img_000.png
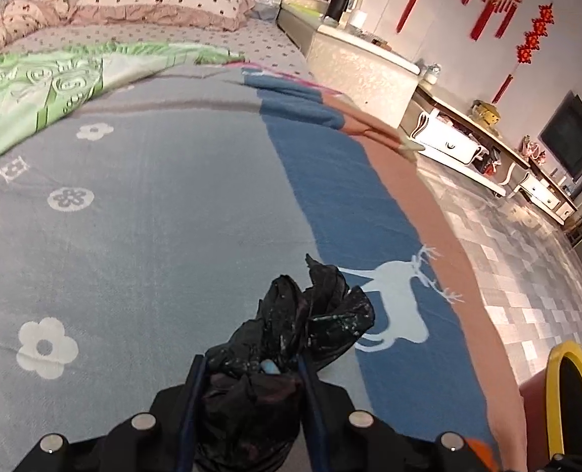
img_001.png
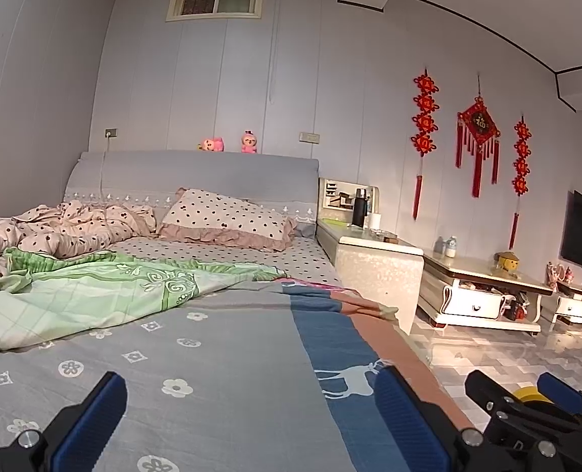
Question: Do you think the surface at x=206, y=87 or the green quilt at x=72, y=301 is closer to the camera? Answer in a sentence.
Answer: The green quilt at x=72, y=301 is closer to the camera.

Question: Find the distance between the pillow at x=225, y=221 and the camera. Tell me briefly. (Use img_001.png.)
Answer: 176.4 centimetres, roughly.

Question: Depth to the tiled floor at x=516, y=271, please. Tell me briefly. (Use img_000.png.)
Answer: Somewhere near 161.0 centimetres.

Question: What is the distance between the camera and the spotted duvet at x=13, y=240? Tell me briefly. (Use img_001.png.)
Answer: Estimated at 87.8 centimetres.

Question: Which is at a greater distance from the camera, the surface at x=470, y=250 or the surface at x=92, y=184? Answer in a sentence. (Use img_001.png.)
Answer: The surface at x=470, y=250 is deeper.

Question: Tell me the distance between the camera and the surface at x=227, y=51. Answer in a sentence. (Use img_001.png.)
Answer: I'd say 227.9 centimetres.

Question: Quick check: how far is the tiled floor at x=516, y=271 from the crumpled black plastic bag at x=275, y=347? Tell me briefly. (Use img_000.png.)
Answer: Somewhere around 210.5 centimetres.

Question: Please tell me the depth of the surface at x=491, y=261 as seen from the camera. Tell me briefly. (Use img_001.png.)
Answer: About 262.0 centimetres from the camera.

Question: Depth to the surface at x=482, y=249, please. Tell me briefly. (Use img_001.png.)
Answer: 263.4 centimetres.

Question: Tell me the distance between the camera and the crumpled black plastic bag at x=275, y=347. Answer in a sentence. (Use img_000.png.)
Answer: The depth is 11.0 centimetres.

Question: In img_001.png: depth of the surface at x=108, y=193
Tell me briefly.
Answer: About 201.8 centimetres.

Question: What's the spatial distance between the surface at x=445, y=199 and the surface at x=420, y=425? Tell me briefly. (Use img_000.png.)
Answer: ~178.3 centimetres

